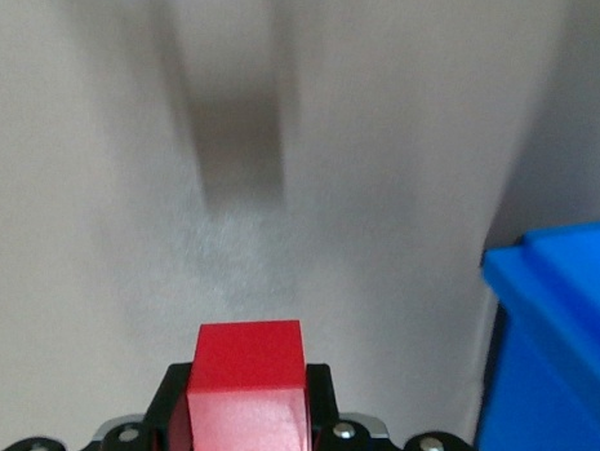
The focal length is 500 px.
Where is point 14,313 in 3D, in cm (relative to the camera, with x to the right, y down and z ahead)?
(-13.8, 4.3, 23.7)

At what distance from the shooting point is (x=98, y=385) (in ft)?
0.89

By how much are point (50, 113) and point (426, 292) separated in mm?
201

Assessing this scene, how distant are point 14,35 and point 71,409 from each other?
0.657ft

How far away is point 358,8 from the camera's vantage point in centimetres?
18.9

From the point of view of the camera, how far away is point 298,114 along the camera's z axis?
20.8 centimetres

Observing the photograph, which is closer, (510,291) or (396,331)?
(510,291)

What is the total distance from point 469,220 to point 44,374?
0.23m

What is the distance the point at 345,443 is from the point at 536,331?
5.93 inches

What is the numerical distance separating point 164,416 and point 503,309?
0.22 meters

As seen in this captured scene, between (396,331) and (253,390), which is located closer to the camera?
(253,390)

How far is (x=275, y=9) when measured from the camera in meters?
0.18

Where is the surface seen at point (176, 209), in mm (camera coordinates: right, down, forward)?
(-56, -7, 222)

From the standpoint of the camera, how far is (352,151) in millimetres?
221

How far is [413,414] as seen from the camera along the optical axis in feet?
1.06

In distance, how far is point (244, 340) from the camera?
16.6 cm

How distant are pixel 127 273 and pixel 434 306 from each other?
0.16m

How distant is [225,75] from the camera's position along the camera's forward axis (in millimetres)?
195

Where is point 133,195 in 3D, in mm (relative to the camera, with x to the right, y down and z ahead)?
(-73, -13, 215)

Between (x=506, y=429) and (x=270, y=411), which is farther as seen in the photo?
(x=506, y=429)

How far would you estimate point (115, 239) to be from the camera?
0.23 metres

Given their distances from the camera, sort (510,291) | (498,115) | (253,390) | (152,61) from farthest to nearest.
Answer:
(510,291)
(498,115)
(152,61)
(253,390)

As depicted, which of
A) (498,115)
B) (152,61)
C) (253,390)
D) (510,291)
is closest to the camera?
(253,390)
